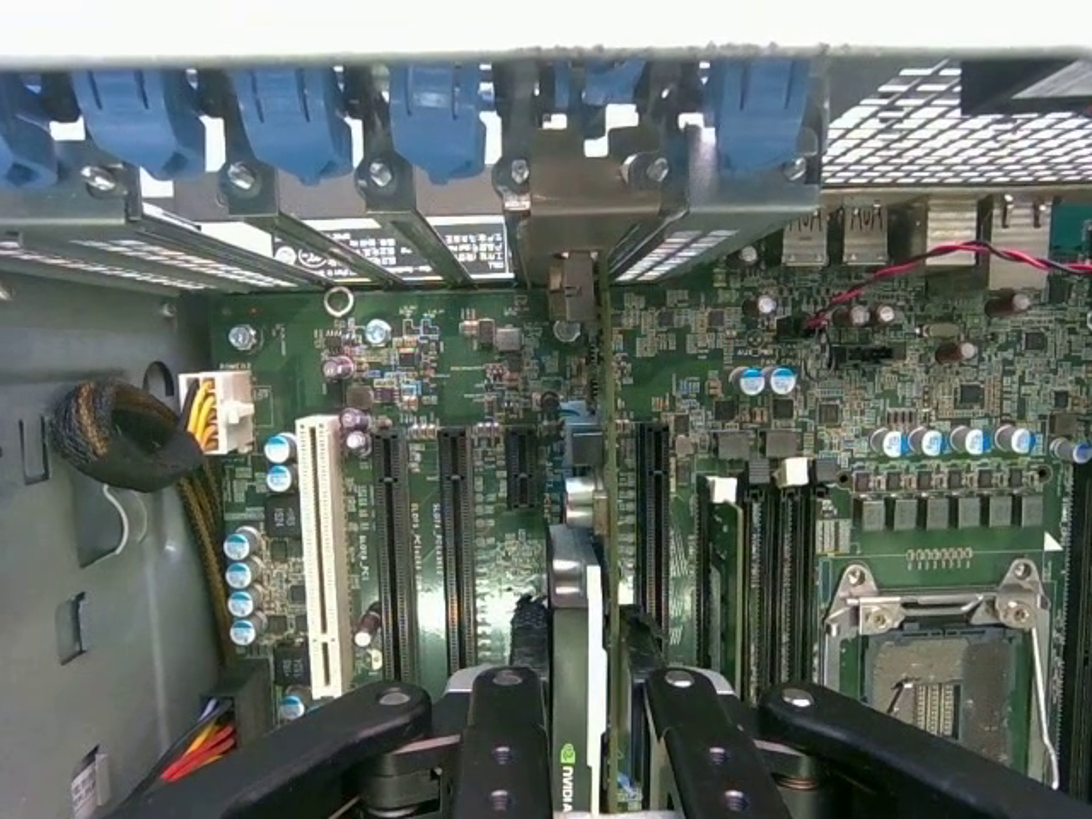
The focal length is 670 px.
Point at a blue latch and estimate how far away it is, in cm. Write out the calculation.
Position in the image: (434, 113)
Edges: (391, 123), (483, 123)
Span in pixels = 483 - 391 = 92 px
True span ≈ 1.2 cm
Depth = focal length × true span / span in pixels = 670 × 1.2 / 92 = 8.7 cm
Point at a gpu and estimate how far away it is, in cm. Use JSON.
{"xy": [574, 630], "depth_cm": 14.0}
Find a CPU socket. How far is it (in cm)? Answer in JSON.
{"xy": [929, 656], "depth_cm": 22.0}
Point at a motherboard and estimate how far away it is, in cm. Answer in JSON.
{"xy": [427, 342], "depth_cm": 20.9}
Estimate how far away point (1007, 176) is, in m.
0.17
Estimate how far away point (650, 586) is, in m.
0.21
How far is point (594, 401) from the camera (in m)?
0.21
